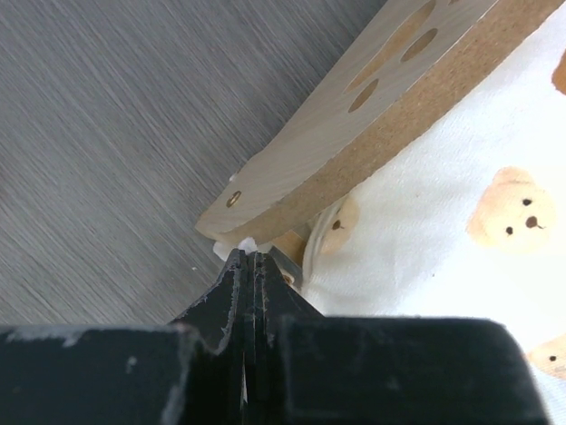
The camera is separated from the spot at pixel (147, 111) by 30.5 cm.
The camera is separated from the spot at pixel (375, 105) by 12.1 cm.
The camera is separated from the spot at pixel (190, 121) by 31.5 cm.
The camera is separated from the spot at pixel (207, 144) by 31.9 cm.
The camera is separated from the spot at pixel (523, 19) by 10.4 cm.
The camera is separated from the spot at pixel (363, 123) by 11.8 cm.
